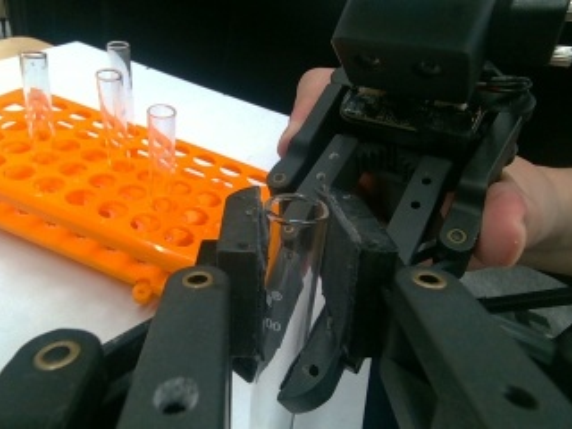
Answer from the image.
How far into the scene is point [24, 265], counting from the camera? Use inches.
9.2 inches
How far into the scene is point [43, 54], counting from the camera? Use inches.
8.6 inches
How far into the scene is point [408, 376], counting from the camera? Use inches.
3.0 inches
How far into the scene is point [274, 335], counting from the camera? Use inches.
3.6 inches
How far into the scene is point [52, 263], counting from the camera? Use inches.
9.5 inches
How far into the scene is point [18, 210], counting from the camera? Use inches.
8.8 inches
How far are point [43, 54] and point [408, 376] from each other? Use inches.
10.0 inches
What's the distance from my viewpoint to point [336, 109]? Use inches.
6.1 inches
